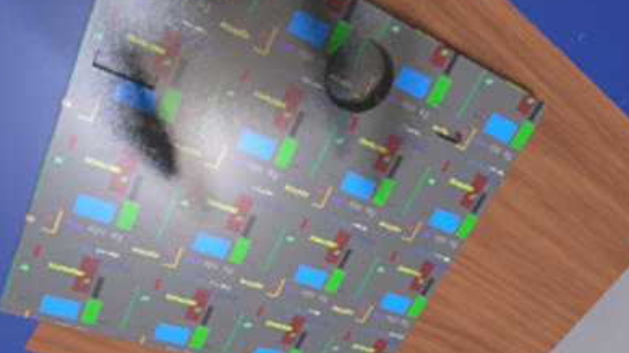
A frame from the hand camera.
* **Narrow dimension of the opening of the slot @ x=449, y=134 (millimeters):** 6
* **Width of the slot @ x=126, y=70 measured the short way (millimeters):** 7
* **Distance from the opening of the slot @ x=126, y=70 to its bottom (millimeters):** 4
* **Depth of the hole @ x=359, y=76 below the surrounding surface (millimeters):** 14
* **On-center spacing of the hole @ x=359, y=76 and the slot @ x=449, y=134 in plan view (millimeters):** 53
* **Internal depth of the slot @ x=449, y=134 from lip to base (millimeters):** 6
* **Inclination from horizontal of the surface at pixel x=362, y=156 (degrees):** 0
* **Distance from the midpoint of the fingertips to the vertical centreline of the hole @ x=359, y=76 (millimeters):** 83
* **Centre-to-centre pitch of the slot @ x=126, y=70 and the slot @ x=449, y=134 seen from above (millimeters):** 144
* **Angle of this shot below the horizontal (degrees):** 66
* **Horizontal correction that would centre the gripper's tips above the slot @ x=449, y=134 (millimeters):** 102
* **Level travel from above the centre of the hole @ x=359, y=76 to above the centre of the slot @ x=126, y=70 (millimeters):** 95
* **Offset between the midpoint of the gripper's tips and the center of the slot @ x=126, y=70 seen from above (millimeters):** 85
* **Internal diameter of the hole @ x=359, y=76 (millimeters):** 31
